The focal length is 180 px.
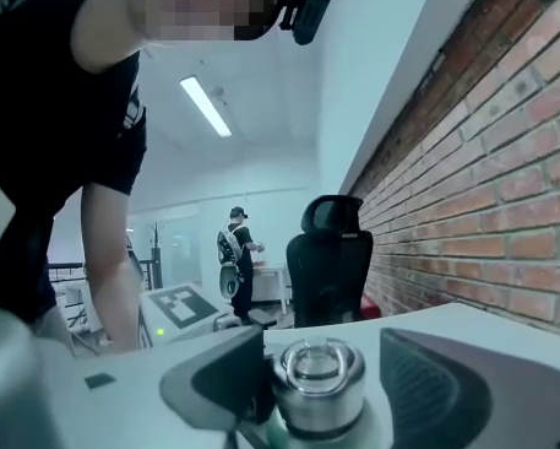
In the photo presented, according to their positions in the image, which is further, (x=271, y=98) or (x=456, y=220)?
(x=271, y=98)

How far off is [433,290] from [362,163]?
2.703ft

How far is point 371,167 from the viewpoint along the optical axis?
1.038 m

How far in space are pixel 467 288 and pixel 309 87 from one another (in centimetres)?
299.7

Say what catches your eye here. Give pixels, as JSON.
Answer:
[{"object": "steel lid", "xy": [316, 383]}]

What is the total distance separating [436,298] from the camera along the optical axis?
457 mm

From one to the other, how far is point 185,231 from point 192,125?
213.1cm

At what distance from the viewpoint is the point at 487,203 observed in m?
0.263

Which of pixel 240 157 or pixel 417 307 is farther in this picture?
pixel 240 157

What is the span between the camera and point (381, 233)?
97.0cm

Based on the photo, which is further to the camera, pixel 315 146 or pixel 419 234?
pixel 315 146

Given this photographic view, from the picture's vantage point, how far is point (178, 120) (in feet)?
10.017

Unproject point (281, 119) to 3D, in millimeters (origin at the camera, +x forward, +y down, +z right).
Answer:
(3158, -1896, -27)

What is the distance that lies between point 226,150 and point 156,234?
2463mm

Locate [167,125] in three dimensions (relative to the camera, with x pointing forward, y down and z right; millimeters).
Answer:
(3145, -1846, -2168)

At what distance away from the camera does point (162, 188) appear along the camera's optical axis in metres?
4.132

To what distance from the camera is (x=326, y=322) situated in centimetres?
74.0

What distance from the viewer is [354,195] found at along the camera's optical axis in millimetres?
1537
